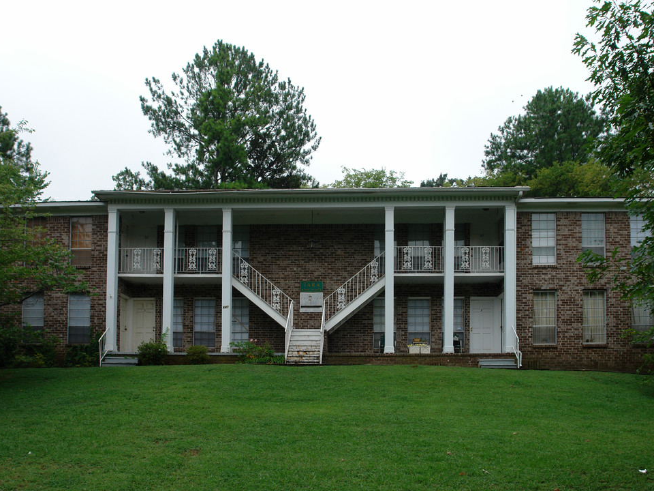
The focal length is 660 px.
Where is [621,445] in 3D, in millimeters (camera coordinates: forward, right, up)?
(10115, 4537, -3079)

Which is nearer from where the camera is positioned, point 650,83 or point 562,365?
point 650,83

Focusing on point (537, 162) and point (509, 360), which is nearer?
point (509, 360)

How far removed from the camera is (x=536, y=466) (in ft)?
29.7

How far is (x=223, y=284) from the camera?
21082mm

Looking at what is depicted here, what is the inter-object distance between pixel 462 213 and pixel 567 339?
5.23m

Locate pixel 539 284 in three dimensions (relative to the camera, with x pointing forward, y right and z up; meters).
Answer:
(21.07, 6.82, -1.23)

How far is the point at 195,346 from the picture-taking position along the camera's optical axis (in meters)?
19.7

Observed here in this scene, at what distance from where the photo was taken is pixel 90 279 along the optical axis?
71.9 feet

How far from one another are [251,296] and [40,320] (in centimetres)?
737

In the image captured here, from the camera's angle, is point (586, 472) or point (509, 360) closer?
point (586, 472)

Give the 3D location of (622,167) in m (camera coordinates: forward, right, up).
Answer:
(7.82, 3.52, 0.93)

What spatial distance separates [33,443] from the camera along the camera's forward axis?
33.7 ft

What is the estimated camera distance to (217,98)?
3485cm

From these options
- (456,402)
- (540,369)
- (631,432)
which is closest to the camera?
(631,432)

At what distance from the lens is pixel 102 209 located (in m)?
21.8

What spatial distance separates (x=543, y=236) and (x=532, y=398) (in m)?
8.63

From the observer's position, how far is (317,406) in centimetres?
1295

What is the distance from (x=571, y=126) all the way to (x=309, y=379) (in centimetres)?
3145

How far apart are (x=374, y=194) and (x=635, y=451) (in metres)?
12.0

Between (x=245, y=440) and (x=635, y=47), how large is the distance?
7.77m

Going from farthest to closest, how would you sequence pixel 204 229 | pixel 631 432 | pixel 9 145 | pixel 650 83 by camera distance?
1. pixel 9 145
2. pixel 204 229
3. pixel 631 432
4. pixel 650 83

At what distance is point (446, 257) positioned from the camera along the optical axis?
20.6 m
